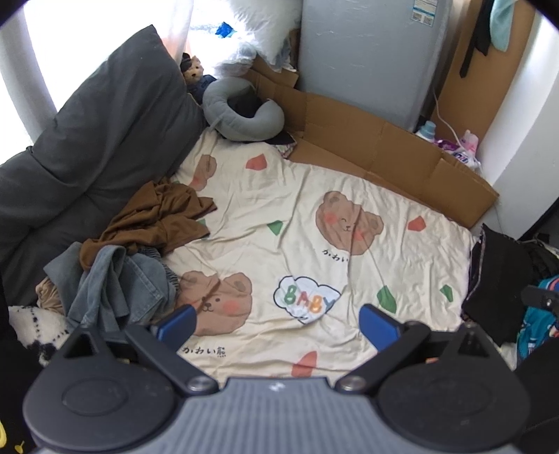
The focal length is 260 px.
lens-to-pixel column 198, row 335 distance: 0.526 m
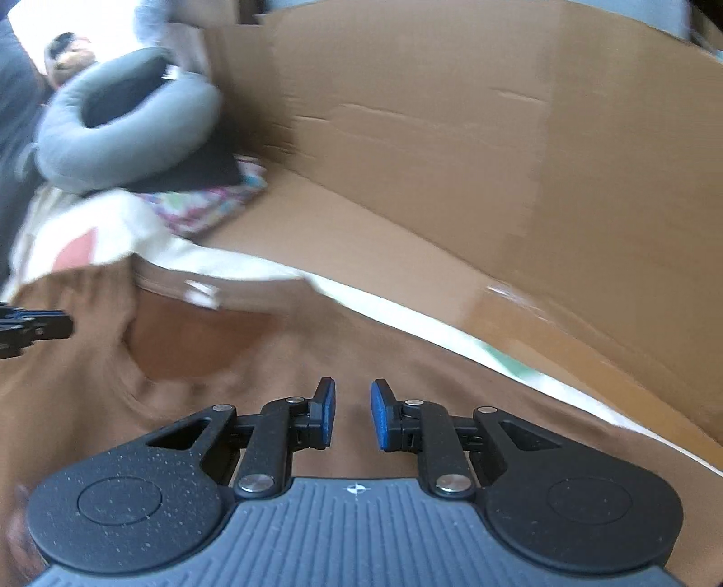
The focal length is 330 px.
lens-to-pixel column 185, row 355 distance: 0.208 m
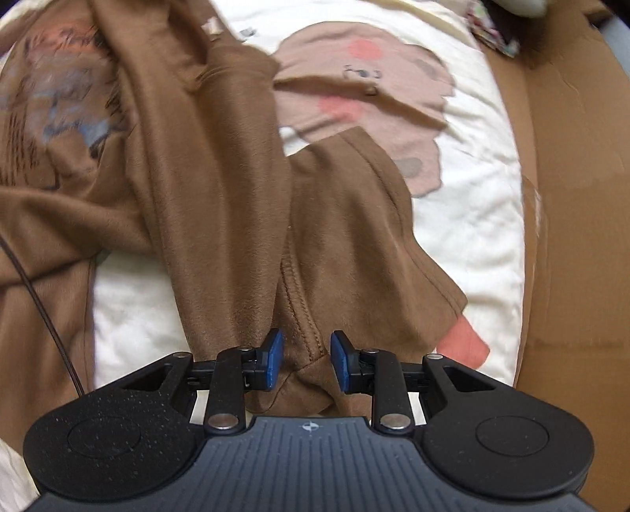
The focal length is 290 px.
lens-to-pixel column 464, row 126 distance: 0.245 m
